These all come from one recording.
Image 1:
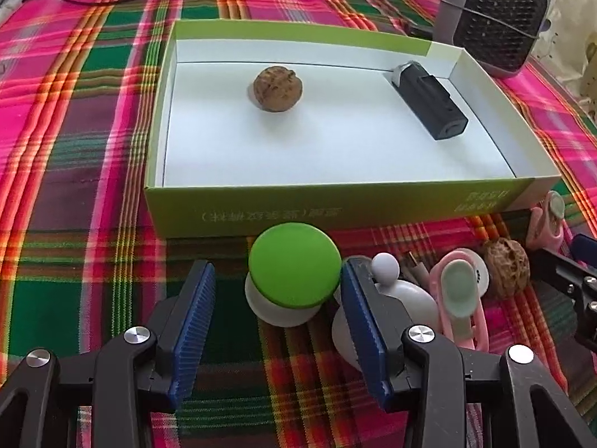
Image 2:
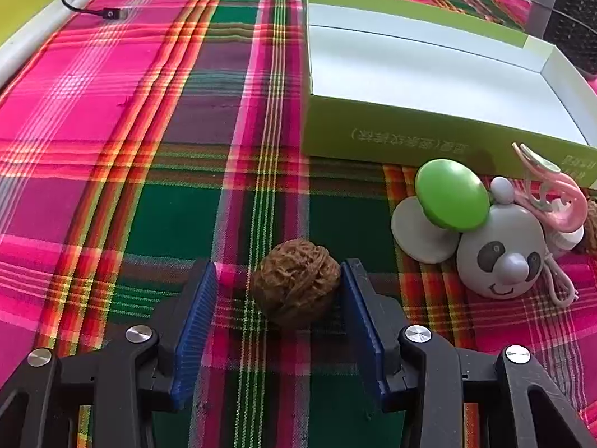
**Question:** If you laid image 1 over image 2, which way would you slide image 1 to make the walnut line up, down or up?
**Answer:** Down.

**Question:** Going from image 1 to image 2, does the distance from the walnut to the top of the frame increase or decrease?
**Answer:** Increase.

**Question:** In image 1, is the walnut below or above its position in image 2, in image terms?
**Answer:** Above.

